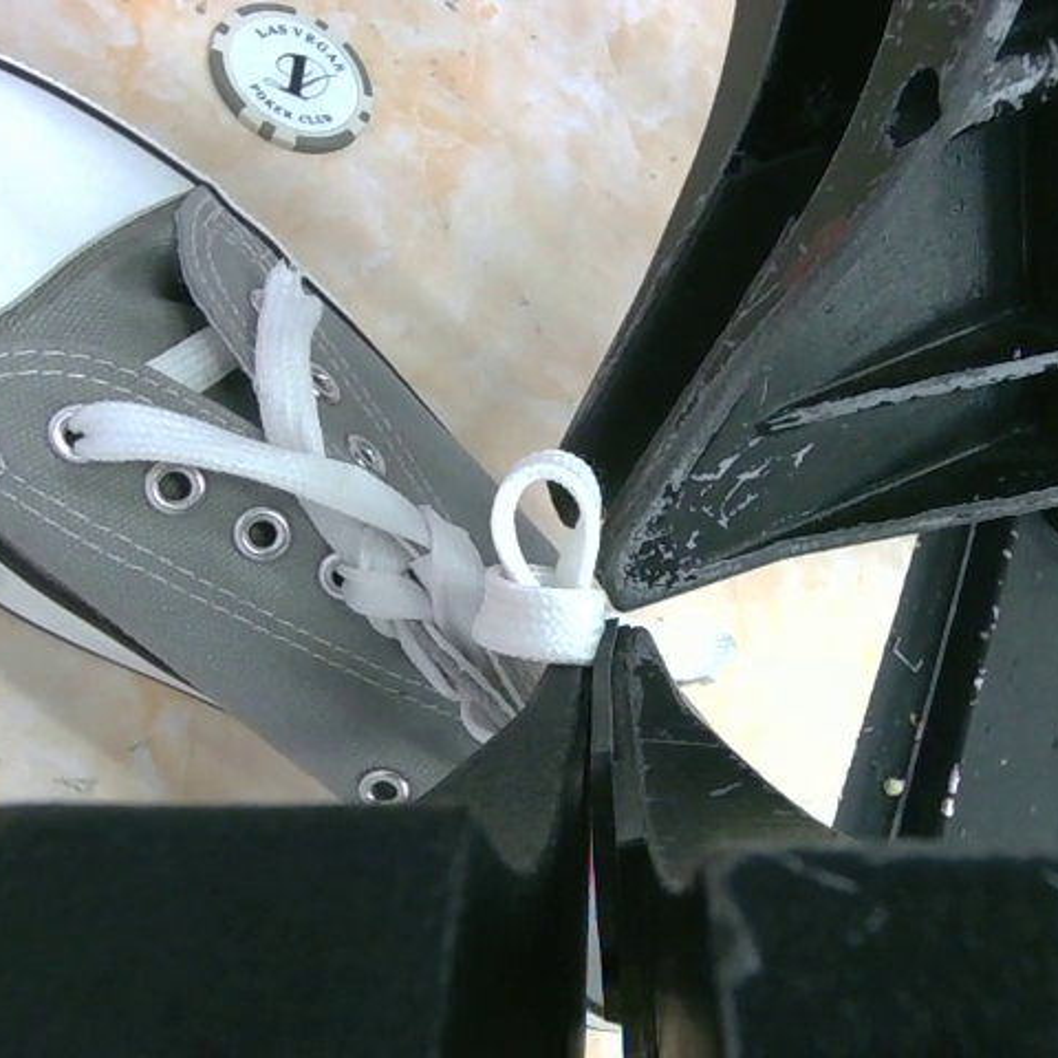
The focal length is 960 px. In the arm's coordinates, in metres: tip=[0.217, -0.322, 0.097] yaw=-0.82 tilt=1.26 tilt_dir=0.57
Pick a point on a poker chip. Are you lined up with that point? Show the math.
Poker chip: pixel (292, 73)
Where the gripper would land if lowered vertically: (423, 720)
Gap right in the picture ≈ -0.050 m
Gap up in the picture ≈ 0.155 m
Picture right, in the arm's axes = (cos(yaw), sin(yaw)) = (cos(-0.82), sin(-0.82)) = (0.682, -0.731)
Picture up, in the arm's axes = (-sin(yaw), cos(yaw)) = (0.731, 0.682)
Move = gap right × picture right + gap up × picture up = -0.050 × (0.682, -0.731) + 0.155 × (0.731, 0.682) = (0.079, 0.142) m
Goal = tip + move = (0.217, -0.322) + (0.079, 0.142) = (0.296, -0.180) m
Distance to move = √(0.079² + 0.142²) = 0.162 m
Lined up (within 0.02 m)? 0.162 ≥ 0.02, so no
